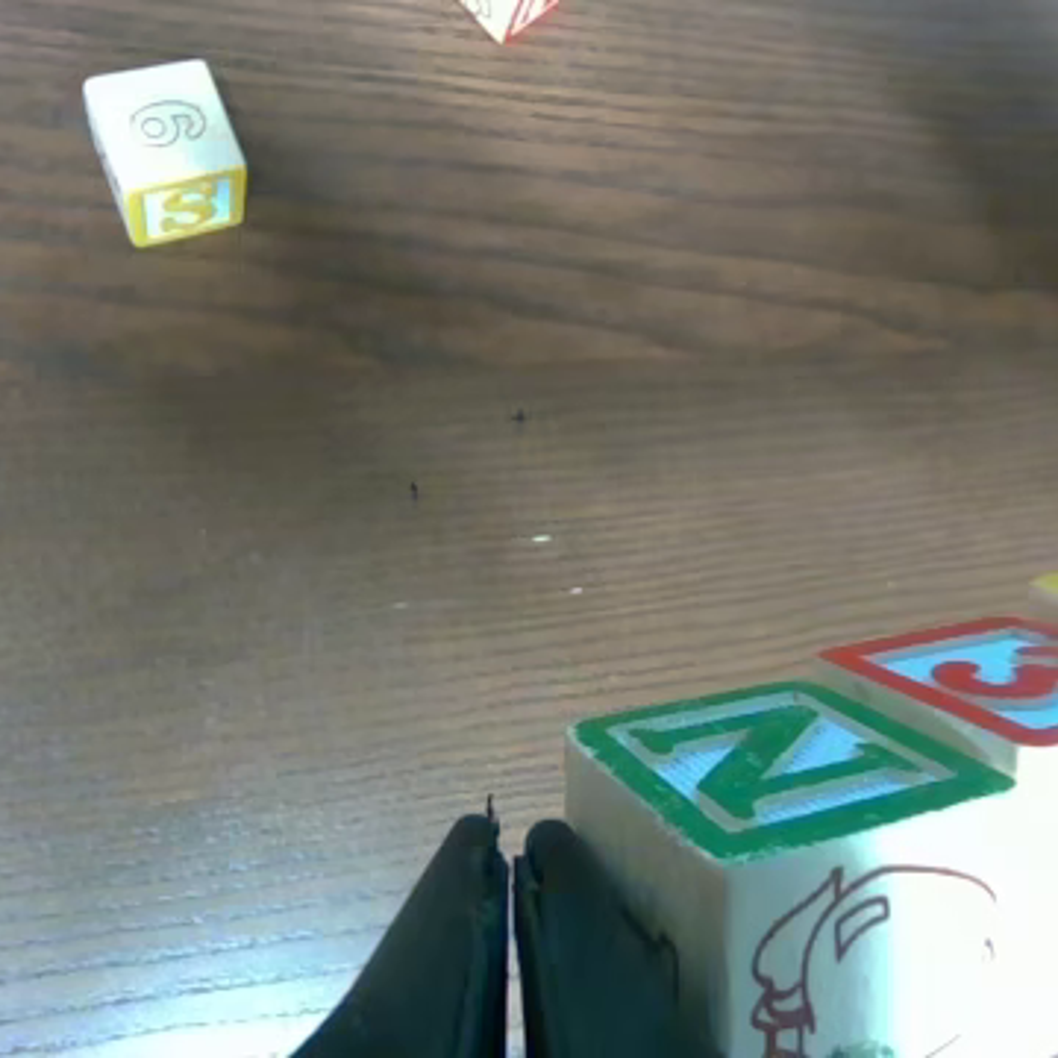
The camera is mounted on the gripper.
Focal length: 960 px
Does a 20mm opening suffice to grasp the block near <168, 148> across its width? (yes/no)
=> No.
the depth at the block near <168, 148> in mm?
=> Roughly 229mm.
